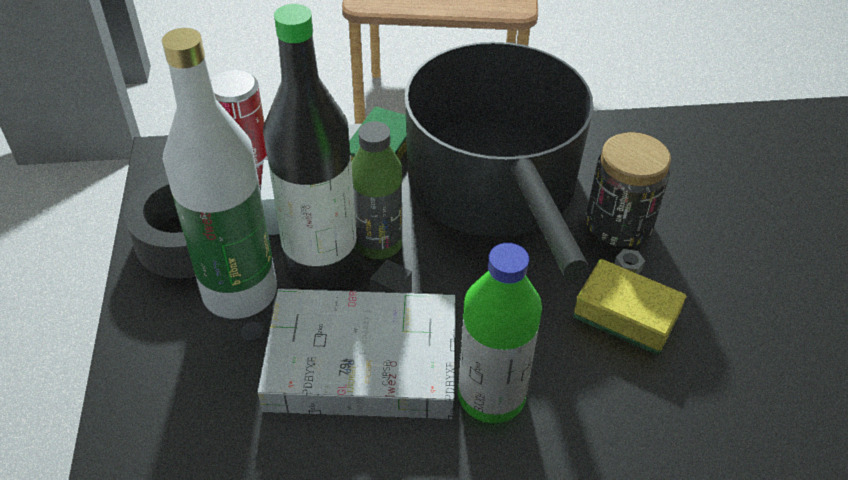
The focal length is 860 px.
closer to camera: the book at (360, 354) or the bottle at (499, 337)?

The bottle.

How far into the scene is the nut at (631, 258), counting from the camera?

90.4 cm.

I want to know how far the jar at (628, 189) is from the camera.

85.9 cm.

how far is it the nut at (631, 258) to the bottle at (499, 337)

28.0 cm.

